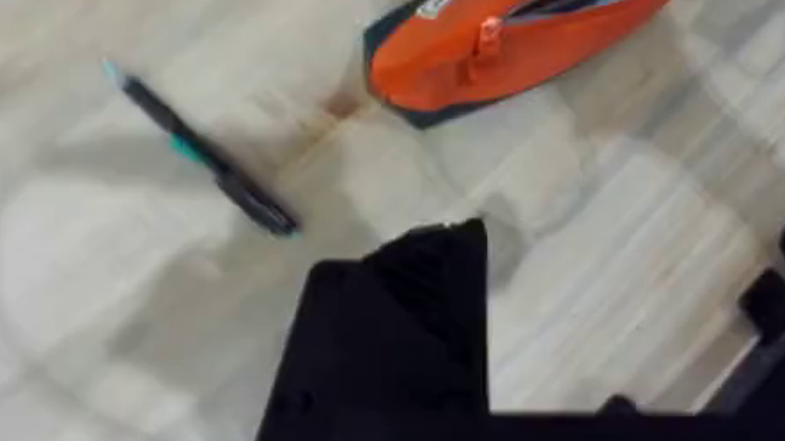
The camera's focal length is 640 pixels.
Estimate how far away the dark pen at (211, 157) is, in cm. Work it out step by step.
Real size: about 13.0 cm
Opposite edges: (129, 75), (289, 235)
Size in the image = sqrt((289 - 129)^2 + (235 - 75)^2) = 226 px
Depth = focal length * real size / size in the image = 640 * 13.0 / 226 = 36.8 cm
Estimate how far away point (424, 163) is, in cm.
44.1
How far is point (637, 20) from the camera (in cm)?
41.3
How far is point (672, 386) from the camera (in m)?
0.515
